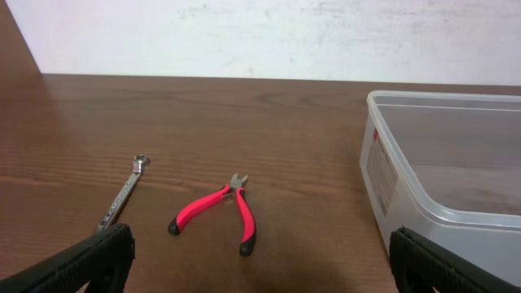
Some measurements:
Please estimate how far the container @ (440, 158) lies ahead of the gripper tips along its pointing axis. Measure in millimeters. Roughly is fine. Roughly 235 millimeters.
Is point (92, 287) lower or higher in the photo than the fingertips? In the photo, point (92, 287) appears lower than the fingertips.
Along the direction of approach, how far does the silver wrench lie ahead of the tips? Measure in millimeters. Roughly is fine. 229 millimeters in the pointing direction.
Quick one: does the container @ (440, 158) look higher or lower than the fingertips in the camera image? The container @ (440, 158) is higher in the camera image.
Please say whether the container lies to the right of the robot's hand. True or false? true
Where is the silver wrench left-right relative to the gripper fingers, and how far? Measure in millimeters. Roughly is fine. Around 157 millimeters to the left.
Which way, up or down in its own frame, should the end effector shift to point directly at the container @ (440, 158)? Shift down.
